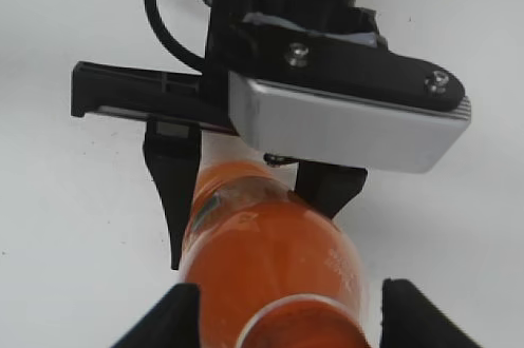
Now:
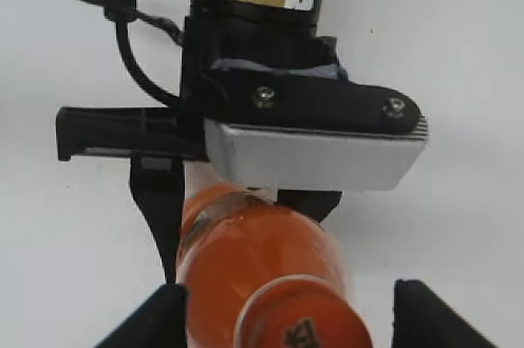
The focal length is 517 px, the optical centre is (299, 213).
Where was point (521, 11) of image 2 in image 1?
out of view
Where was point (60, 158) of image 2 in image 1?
[73, 114]
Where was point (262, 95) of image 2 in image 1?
[296, 52]
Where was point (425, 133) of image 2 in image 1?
[467, 113]
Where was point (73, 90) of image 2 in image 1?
[94, 51]
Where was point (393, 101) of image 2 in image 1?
[436, 74]
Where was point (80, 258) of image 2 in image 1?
[86, 227]
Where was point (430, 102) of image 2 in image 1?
hidden
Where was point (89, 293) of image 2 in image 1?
[91, 264]
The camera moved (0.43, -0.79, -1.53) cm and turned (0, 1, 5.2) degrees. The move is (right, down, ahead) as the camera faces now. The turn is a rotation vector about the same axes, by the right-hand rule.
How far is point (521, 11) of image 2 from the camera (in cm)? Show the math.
In image 1: out of view, so can't triangulate
Depth by eye ≈ 39.1 cm
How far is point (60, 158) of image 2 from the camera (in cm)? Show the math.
In image 1: (73, 114)
Lens distortion: small
Without the rotation = (73, 114) rotated by (0, -1, -5.2) degrees = (54, 135)
Parallax in y = 135 − 158 = -23 px
Pixels from centre = 135 − 213 = -78 px
Depth = (focal length × move down − pixels from centre × move ahead) / parallax = (517 × (-0.79) − (-78) × (-1.53)) / (-23) = (-408.43 − 119.34) / (-23) = -527.77 / (-23) = 22.9 cm
